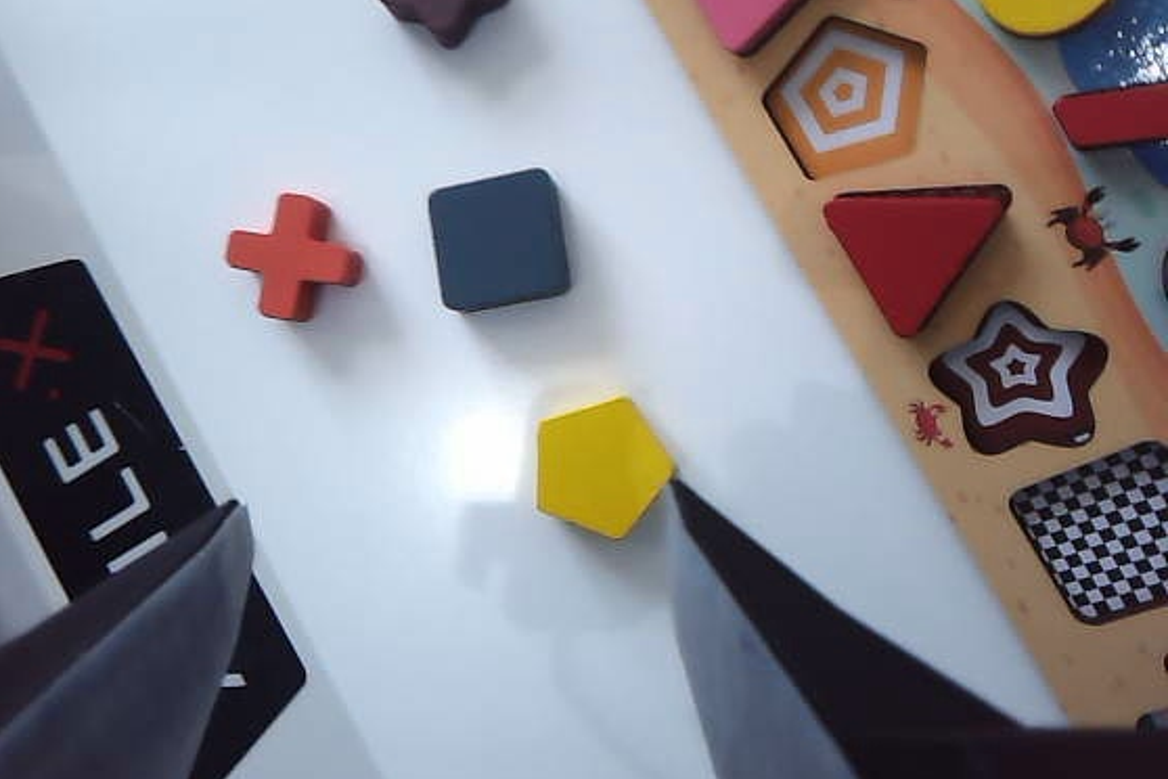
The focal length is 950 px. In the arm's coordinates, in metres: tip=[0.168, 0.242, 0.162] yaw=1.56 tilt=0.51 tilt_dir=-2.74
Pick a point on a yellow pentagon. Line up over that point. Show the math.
Yellow pentagon: pixel (608, 465)
Going straight down, the gripper lands at: (549, 468)
Error right in the picture ≈ 0.014 m
Error up in the picture ≈ 0.002 m
Picture right, in the arm's axes = (cos(yaw), sin(yaw)) = (cos(1.56), sin(1.56)) = (0.011, 1.000)
Picture up, in the arm's axes = (-sin(yaw), cos(yaw)) = (-1.000, 0.011)
Move = error right * picture right + error up * picture up = 0.014 * (0.011, 1.000) + 0.002 * (-1.000, 0.011) = (-0.002, 0.014) m
Target = tip + move = (0.168, 0.242) + (-0.002, 0.014) = (0.166, 0.256) m
Length of the move = sqrt((-0.002)^2 + 0.014^2) = 0.014 m
Lined up before the move (within 0.02 m)? 0.014 < 0.02, so yes
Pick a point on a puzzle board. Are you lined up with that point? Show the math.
Puzzle board: pixel (984, 130)
Going straight down, the gripper lands at: (549, 468)
Error right in the picture ≈ 0.090 m
Error up in the picture ≈ 0.083 m
Picture right, in the arm's axes = (cos(yaw), sin(yaw)) = (cos(1.56), sin(1.56)) = (0.011, 1.000)
Picture up, in the arm's axes = (-sin(yaw), cos(yaw)) = (-1.000, 0.011)
Move = error right * picture right + error up * picture up = 0.090 * (0.011, 1.000) + 0.083 * (-1.000, 0.011) = (-0.082, 0.091) m
Target = tip + move = (0.168, 0.242) + (-0.082, 0.091) = (0.086, 0.333) m
Length of the move = sqrt((-0.082)^2 + 0.091^2) = 0.122 m
Lined up (within 0.02 m)? 0.122 >= 0.02, so no
